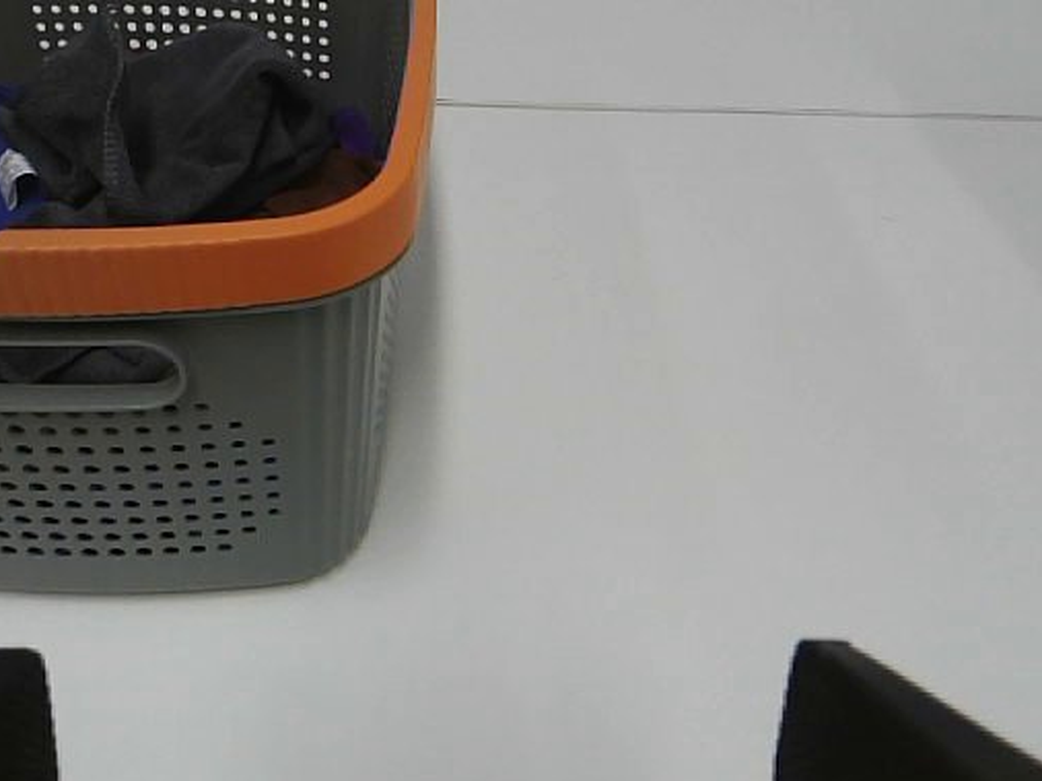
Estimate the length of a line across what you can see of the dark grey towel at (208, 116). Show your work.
True span: about 15.0 cm
Opposite edges: (1, 123), (328, 113)
Span in pixels = sqrt((328 - 1)^2 + (123 - 113)^2) = 327 px
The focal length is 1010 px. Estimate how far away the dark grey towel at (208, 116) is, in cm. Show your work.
Distance = focal length * true span / span in pixels = 1010 * 15.0 / 327 = 46.3 cm
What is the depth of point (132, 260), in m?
0.281
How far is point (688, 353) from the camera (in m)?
0.542
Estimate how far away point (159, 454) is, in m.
0.350
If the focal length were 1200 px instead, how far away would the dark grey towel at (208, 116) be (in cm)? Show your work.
Distance = focal length * true span / span in pixels = 1200 * 15.0 / 327 = 55.0 cm
